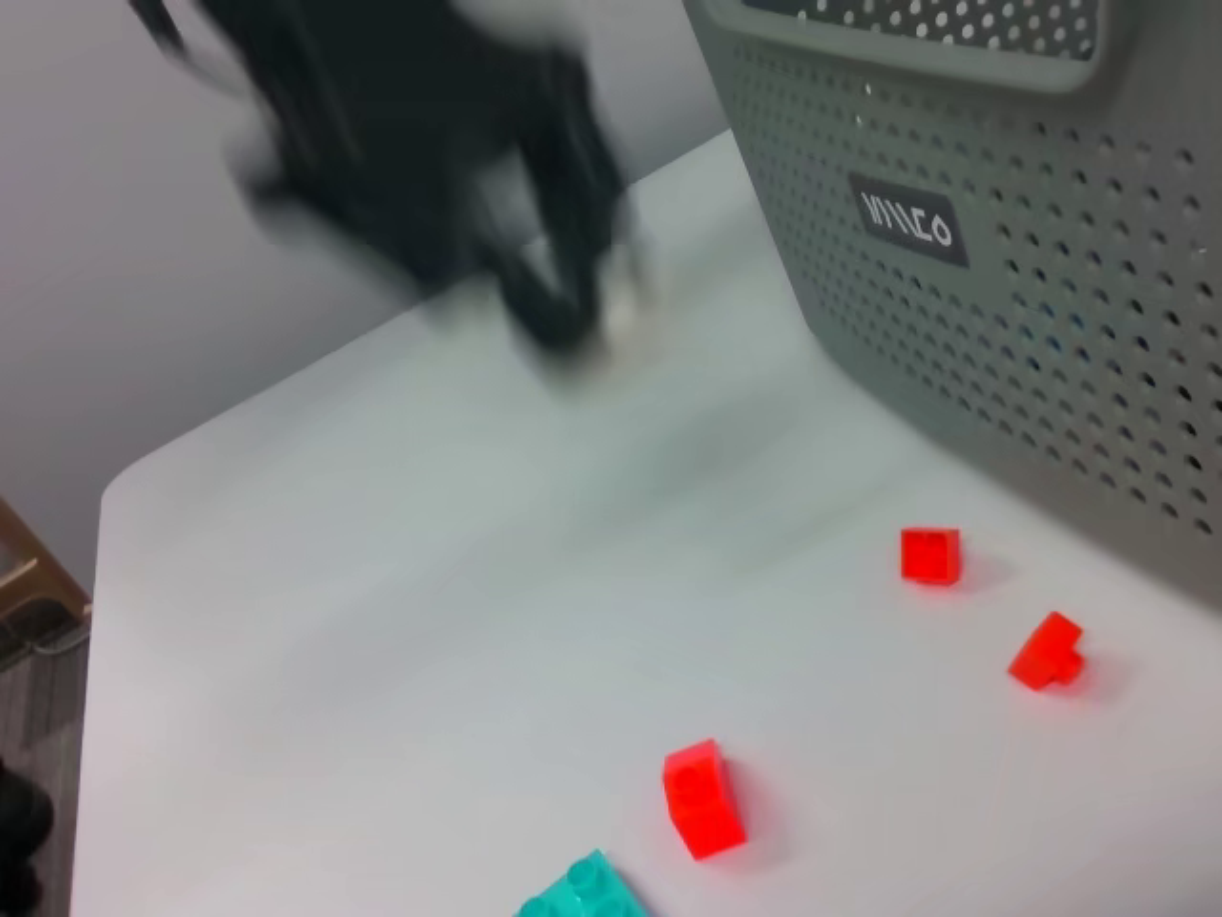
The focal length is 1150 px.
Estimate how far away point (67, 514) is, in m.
0.826
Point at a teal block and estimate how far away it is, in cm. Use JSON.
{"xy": [592, 889], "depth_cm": 31.0}
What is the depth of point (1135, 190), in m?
0.240
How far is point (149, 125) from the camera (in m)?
0.710
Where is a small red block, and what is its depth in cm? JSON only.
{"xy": [930, 558], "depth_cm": 36.3}
